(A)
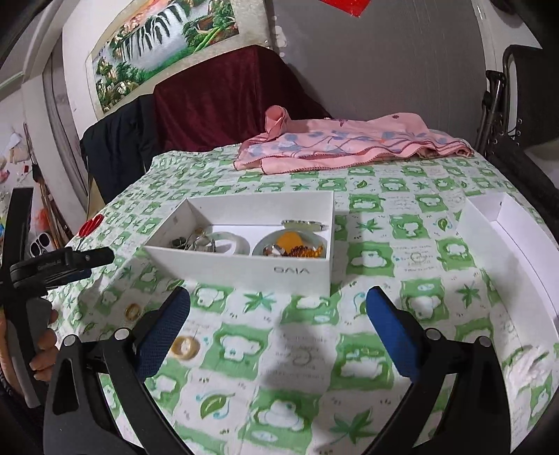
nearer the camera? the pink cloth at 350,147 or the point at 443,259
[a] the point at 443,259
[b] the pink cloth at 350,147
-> [a] the point at 443,259
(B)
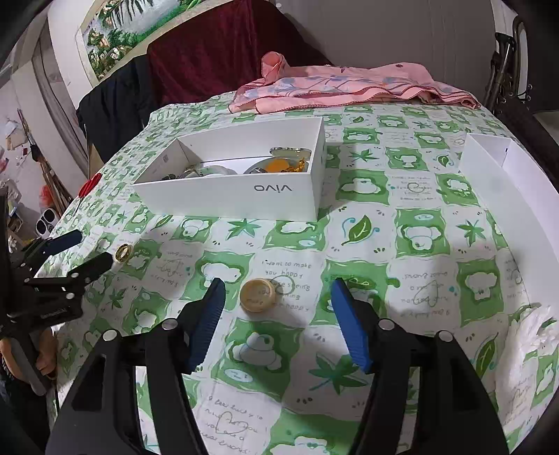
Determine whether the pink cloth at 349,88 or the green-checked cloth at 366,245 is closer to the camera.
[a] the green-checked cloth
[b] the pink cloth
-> [a] the green-checked cloth
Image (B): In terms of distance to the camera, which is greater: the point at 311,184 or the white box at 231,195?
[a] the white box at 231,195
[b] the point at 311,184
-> [a] the white box at 231,195
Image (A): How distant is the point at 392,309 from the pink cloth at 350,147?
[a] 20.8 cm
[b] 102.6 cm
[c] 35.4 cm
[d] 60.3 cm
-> [c] 35.4 cm
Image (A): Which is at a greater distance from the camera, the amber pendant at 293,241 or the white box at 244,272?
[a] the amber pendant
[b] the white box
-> [a] the amber pendant
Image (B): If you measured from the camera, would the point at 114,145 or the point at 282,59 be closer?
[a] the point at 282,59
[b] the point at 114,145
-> [a] the point at 282,59
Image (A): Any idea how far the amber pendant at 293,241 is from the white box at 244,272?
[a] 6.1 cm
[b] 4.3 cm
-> [a] 6.1 cm
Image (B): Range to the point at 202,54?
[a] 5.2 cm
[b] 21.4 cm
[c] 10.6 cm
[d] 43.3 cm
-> [d] 43.3 cm
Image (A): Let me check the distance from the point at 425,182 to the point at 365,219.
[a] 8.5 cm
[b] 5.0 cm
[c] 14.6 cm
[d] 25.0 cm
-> [c] 14.6 cm
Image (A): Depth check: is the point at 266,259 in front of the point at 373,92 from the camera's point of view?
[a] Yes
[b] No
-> [a] Yes
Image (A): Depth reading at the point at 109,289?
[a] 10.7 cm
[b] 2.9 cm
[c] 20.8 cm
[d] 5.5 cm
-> [c] 20.8 cm
